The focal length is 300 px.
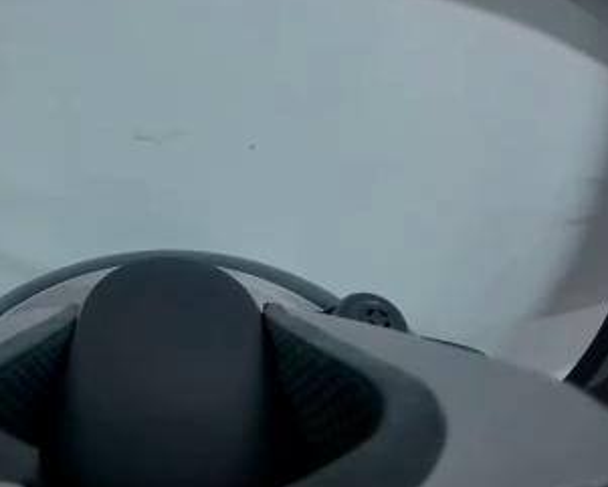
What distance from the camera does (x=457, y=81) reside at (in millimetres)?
482

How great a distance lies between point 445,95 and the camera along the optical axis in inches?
19.22

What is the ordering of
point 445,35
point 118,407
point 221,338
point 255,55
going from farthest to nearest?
point 445,35, point 255,55, point 221,338, point 118,407

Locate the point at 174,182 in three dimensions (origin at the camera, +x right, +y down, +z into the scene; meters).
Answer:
(-0.203, -0.092, 0.456)

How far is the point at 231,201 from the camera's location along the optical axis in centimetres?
49.3

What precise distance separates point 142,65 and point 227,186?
23.6 cm

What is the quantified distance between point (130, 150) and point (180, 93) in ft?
0.414

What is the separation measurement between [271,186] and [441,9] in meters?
0.397

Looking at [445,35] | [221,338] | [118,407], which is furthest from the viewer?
[445,35]

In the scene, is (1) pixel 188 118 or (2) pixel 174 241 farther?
(2) pixel 174 241

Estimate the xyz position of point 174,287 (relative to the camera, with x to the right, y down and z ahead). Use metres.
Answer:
(-0.044, 0.017, 0.105)

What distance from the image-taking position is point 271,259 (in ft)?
1.860

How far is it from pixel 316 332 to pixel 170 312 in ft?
0.154

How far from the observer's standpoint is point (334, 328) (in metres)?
0.101

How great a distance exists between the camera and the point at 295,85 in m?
0.423

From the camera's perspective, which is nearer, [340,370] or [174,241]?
[340,370]

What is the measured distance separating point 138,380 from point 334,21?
1.579 feet

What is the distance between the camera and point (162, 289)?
0.102 meters

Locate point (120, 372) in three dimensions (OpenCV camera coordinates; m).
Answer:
(-0.049, 0.041, 0.079)

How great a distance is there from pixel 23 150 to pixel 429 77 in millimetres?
706

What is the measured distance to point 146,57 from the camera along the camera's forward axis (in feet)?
1.132

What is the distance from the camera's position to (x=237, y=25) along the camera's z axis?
35.7 centimetres

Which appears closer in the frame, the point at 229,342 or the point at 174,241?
the point at 229,342
